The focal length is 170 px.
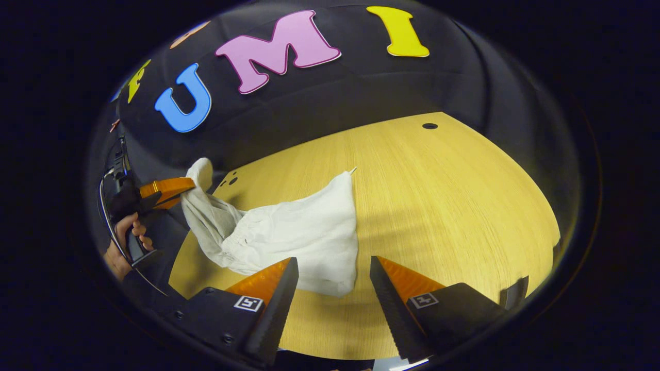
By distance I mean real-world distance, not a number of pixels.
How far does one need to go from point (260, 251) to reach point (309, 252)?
0.107 metres

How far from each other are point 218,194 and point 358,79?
31.64 inches

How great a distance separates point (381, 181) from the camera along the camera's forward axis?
35.0 cm

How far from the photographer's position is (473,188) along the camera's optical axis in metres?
0.235

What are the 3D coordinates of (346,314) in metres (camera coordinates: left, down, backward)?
(-0.022, 0.195, -0.166)

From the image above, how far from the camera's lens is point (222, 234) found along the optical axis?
0.317m

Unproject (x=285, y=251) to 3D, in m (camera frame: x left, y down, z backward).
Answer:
(0.081, 0.127, -0.272)

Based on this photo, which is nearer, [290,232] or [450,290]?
[450,290]

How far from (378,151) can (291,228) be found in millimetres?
329

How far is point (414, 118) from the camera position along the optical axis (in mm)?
539

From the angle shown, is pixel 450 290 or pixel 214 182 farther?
pixel 214 182

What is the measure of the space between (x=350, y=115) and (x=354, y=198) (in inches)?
16.20

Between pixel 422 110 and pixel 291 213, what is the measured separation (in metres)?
0.645

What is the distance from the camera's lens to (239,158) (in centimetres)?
69.3

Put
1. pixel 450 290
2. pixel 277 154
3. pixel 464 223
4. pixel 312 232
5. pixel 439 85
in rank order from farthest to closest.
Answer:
pixel 277 154 → pixel 439 85 → pixel 312 232 → pixel 464 223 → pixel 450 290

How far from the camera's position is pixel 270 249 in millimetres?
282

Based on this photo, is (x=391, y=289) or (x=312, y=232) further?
(x=312, y=232)

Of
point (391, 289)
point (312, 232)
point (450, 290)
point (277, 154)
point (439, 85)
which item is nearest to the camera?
point (450, 290)

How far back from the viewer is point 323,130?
62.9 cm

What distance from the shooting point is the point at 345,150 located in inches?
20.48

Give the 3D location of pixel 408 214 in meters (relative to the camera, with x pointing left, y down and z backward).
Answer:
(-0.135, 0.049, -0.261)

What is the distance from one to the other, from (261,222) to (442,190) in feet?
1.291

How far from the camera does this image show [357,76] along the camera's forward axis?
0.425 meters
